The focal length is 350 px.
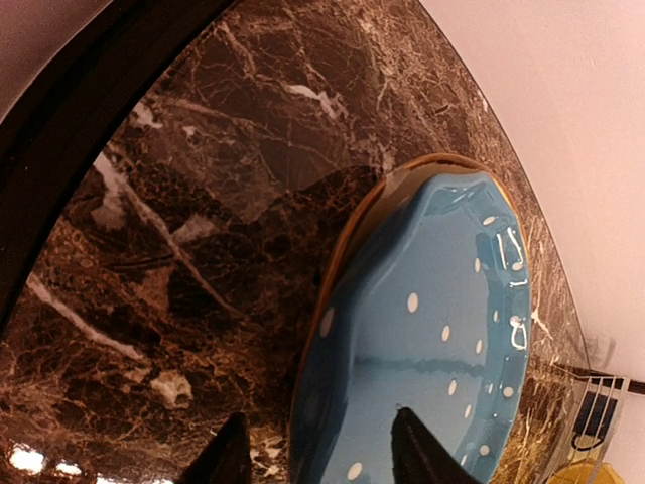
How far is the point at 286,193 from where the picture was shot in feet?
0.425

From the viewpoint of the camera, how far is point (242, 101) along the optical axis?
0.383ft

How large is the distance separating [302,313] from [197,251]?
0.050m

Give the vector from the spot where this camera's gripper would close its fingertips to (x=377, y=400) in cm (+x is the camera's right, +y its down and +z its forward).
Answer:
(2.5, 1.4, 4.4)

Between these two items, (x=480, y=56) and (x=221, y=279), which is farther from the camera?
(x=480, y=56)

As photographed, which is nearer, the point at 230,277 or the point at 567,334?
the point at 230,277

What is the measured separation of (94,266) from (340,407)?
8.5cm

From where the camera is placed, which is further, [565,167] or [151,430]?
[565,167]

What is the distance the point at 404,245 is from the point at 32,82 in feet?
0.438

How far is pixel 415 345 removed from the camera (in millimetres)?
146

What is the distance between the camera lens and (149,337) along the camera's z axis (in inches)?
4.04

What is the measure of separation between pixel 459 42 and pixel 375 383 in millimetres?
240

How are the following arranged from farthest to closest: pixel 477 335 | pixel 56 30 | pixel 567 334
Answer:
1. pixel 567 334
2. pixel 477 335
3. pixel 56 30

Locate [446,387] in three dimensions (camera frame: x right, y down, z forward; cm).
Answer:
(7.0, 7.7, 16.4)

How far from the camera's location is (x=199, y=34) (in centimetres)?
10.5

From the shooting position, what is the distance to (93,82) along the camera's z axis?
0.087 m

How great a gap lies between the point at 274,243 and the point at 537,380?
1.253 ft

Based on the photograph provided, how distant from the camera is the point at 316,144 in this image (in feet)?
0.447

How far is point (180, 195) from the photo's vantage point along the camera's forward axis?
4.22 inches

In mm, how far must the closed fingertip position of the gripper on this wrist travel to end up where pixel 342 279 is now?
45

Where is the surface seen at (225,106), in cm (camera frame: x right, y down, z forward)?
(-3.1, -4.8, 11.3)

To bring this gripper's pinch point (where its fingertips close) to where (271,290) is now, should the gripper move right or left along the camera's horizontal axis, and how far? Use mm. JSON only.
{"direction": "left", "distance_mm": 18}

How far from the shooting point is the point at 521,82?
0.706ft

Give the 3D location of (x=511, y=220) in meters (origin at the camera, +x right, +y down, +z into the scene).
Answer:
(0.104, -0.012, 0.161)

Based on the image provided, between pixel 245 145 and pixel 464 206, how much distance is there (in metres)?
0.101

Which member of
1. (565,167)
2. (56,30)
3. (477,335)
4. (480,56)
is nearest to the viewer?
(56,30)

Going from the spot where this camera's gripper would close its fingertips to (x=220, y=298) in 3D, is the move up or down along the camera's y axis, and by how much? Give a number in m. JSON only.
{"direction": "up", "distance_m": 0.035}
